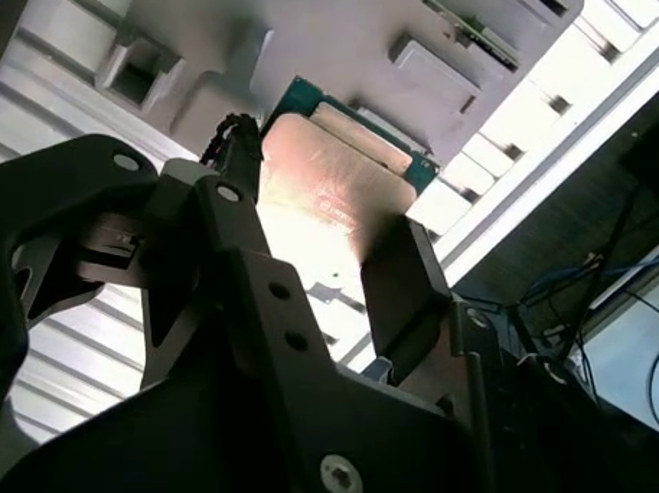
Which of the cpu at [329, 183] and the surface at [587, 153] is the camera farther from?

surface at [587, 153]

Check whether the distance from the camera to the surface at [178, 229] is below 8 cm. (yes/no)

No

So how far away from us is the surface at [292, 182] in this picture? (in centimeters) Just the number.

15.0

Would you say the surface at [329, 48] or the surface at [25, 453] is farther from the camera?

surface at [329, 48]

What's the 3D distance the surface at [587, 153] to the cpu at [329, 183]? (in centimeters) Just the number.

29.4

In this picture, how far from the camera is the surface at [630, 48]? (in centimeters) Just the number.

35.4

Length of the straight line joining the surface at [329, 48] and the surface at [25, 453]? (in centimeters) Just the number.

31.0

